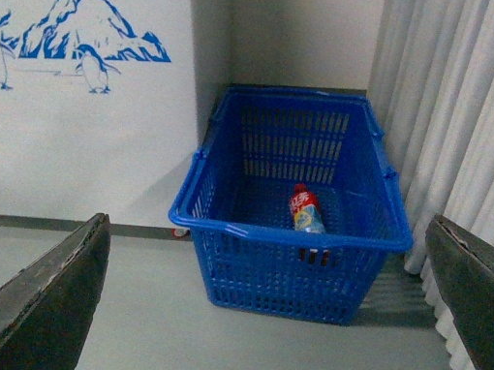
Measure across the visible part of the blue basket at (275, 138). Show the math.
Physical span ≈ 33.9 cm
Opposite edges: (181, 188), (405, 217)
Span in the image = √((405 - 181)² + (217 - 188)²) = 226 px
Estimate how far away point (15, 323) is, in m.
0.065
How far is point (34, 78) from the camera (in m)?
0.646
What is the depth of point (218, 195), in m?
0.765
